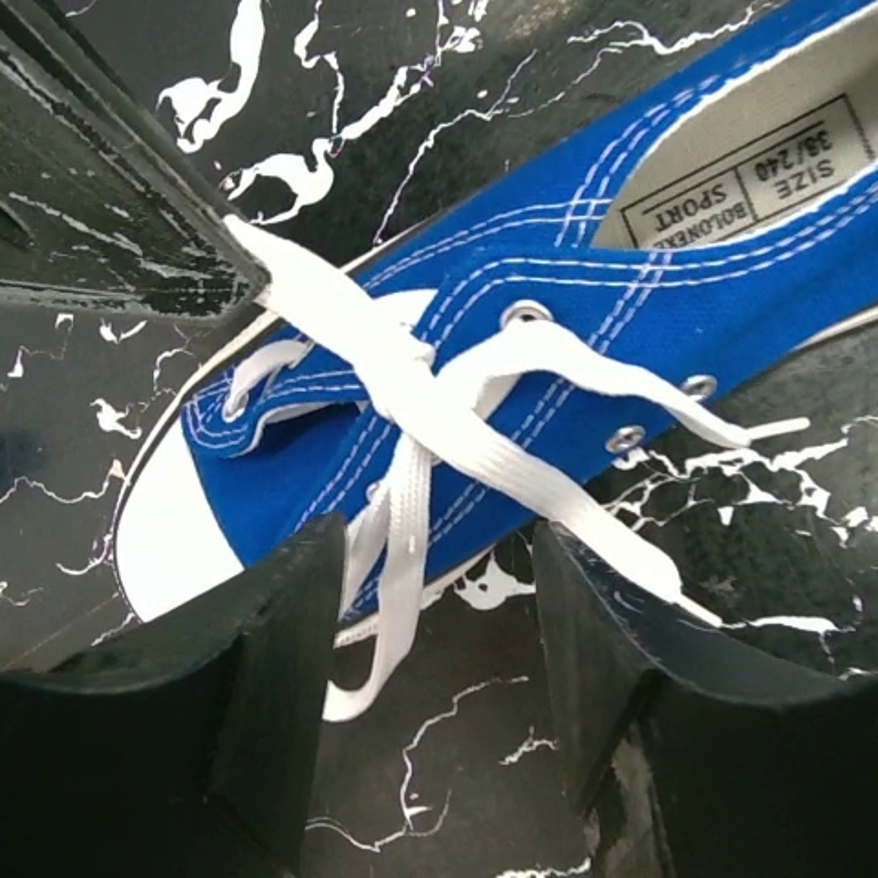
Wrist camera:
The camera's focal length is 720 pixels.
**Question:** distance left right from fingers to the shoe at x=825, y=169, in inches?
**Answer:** Right 3.2 in.

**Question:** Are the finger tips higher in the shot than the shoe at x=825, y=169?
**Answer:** No.

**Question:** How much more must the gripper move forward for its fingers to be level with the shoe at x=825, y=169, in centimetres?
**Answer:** 5.9 cm.

